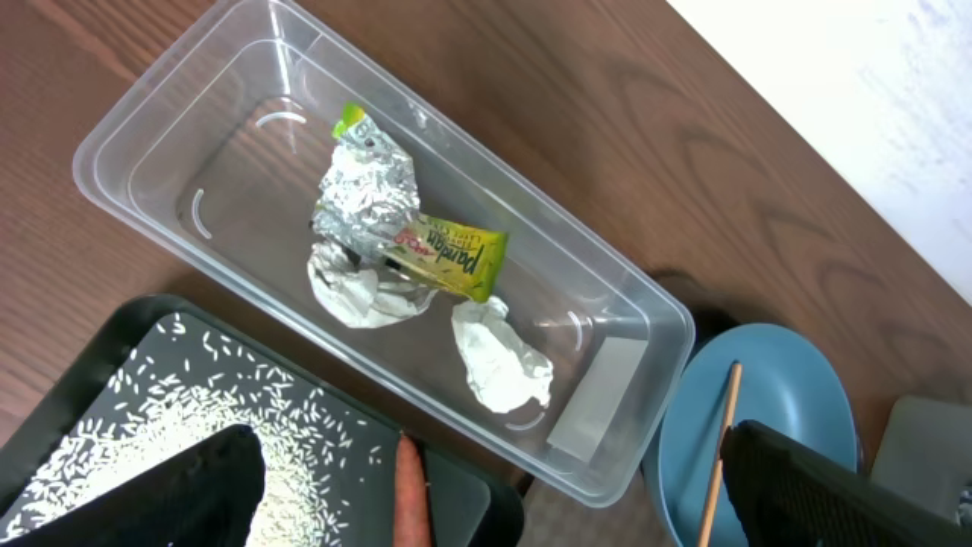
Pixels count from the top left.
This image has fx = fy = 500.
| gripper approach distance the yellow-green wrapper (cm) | 22 |
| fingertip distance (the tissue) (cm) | 23 |
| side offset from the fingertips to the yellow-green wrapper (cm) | left by 3 |
